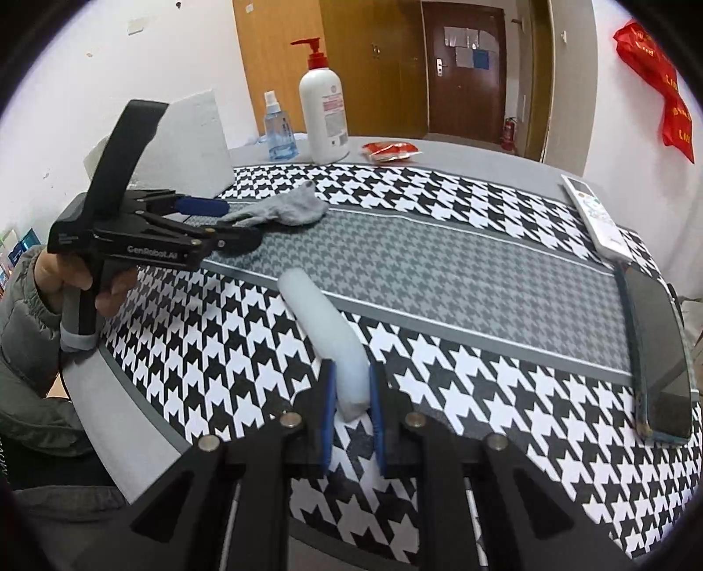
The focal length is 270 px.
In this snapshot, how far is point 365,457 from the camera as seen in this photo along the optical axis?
0.349 ft

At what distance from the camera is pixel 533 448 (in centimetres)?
9.3

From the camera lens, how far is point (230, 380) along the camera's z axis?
140 millimetres

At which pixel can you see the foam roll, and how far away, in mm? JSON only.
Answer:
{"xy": [327, 325], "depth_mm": 140}

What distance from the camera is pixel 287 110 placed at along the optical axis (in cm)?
126.9

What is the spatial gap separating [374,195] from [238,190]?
0.20 m

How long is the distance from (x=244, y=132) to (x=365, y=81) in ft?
2.80

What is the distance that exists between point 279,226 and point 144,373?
0.18m

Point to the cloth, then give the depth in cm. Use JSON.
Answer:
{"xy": [296, 206], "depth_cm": 23.6}

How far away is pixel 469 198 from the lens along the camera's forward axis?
251 mm

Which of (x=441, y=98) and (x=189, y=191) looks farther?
(x=441, y=98)

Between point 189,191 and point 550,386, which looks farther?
point 189,191

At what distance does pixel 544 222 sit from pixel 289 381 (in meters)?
0.27

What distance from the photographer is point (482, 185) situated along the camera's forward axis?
0.895ft

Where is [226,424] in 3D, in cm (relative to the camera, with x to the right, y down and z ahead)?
(-6.7, 6.7, 12.1)

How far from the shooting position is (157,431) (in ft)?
0.38

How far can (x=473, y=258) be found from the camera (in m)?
0.19

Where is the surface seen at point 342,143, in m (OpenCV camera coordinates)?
(-0.013, -0.230, 0.352)

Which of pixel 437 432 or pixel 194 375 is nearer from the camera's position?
pixel 437 432
